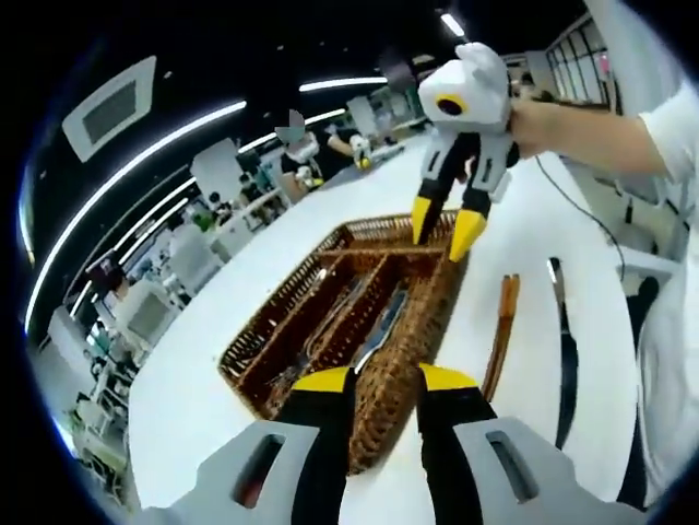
What's the distance from my viewpoint to the wicker basket at (x=262, y=328) in inches? 12 inches
From the camera, how far is the white table at (x=196, y=382) in inches? 12 inches
Depth of the brown-handled utensil at (x=502, y=334) from the viewer in inches? 7 inches
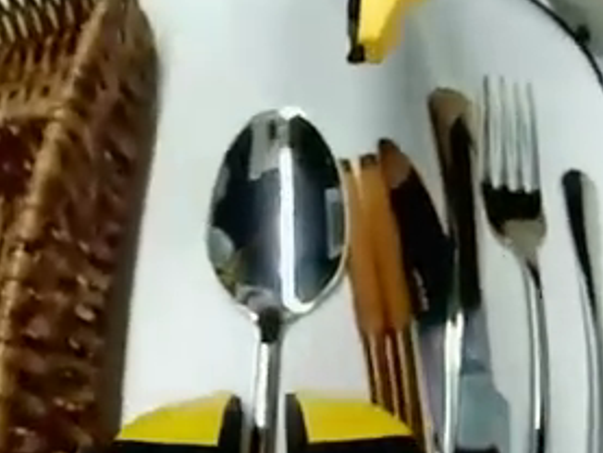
What's the distance from my viewpoint to the spoon at (x=273, y=221) in inches? 6 inches
From the camera, how far is the surface at (x=5, y=264) in inches? 6 inches
Depth of the surface at (x=81, y=388) from the viewer in inches? 5 inches
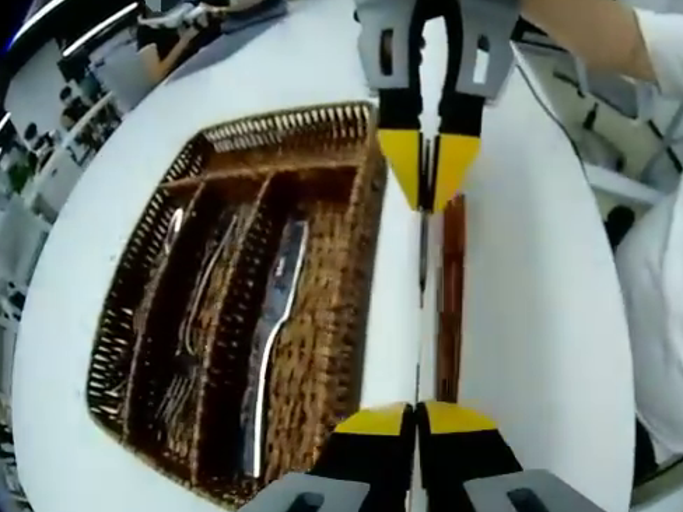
What's the distance from my viewpoint to the brown wicker basket at (x=342, y=351) in inches? 6 inches
From the camera, how far is the knife at (x=279, y=309) in inches? 9 inches
Depth of the surface at (x=568, y=259) from the viewer in inches? 7 inches
